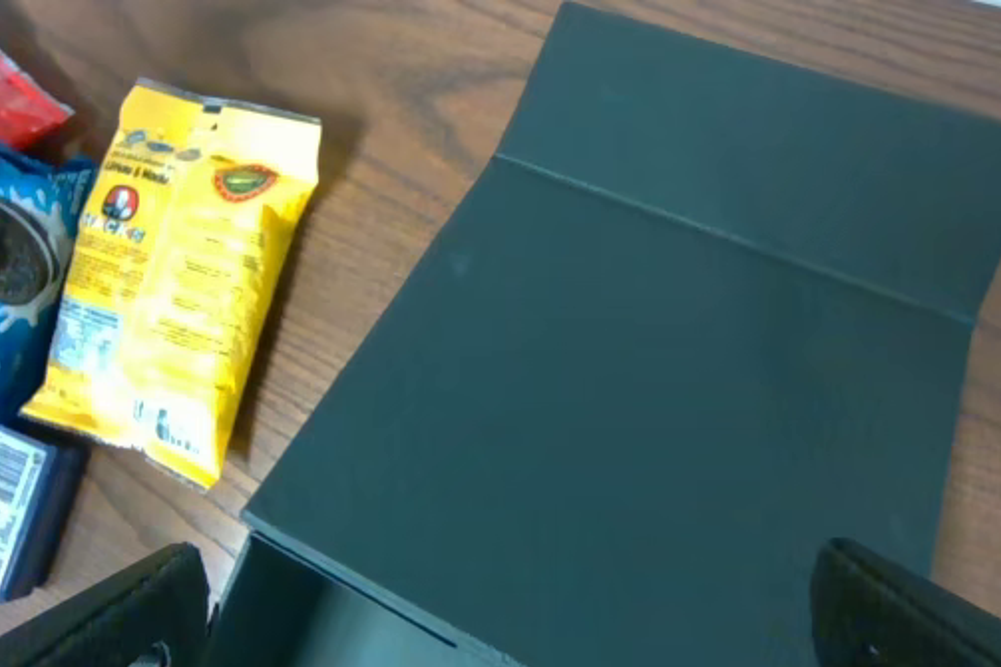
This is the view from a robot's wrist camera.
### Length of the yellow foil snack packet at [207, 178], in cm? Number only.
17

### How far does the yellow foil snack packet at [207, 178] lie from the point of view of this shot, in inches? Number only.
11

